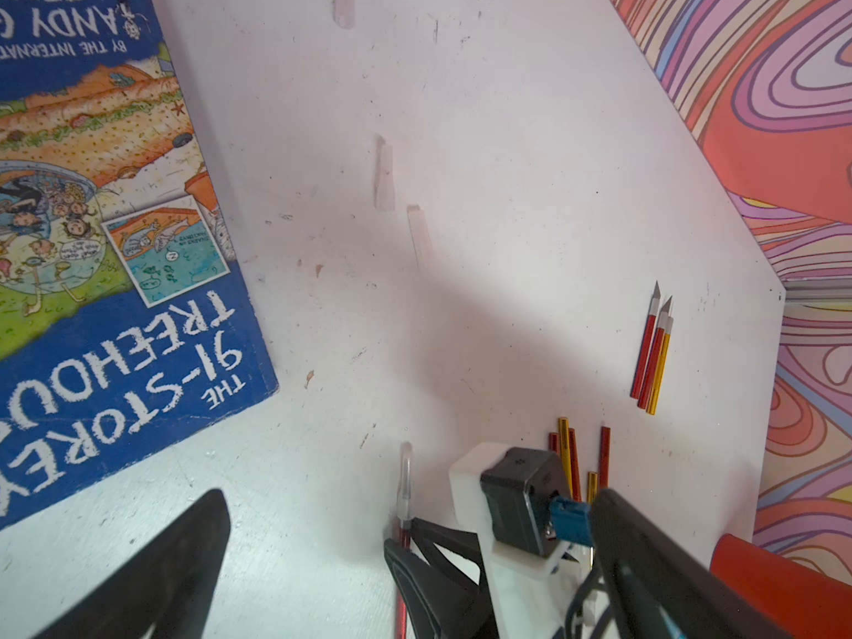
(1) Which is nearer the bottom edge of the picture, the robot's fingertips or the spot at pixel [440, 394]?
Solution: The robot's fingertips
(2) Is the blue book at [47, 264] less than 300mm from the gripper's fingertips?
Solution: Yes
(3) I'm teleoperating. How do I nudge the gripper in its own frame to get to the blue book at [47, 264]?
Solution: Left by 141mm, then up by 35mm, then forward by 73mm
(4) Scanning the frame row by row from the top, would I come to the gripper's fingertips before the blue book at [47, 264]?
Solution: No
